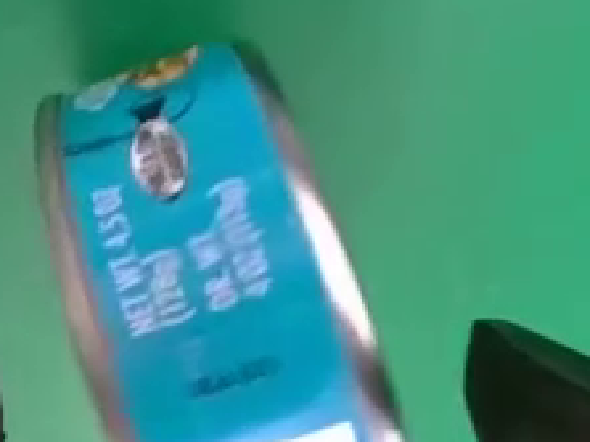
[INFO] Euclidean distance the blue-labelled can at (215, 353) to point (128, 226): 0.8 inches.
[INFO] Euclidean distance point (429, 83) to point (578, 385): 3.6 inches.
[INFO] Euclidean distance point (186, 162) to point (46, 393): 4.0 inches.
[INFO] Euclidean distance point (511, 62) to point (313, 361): 3.7 inches.
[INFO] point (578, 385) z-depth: 3.5 inches.
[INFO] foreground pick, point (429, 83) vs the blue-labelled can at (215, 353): The blue-labelled can at (215, 353).
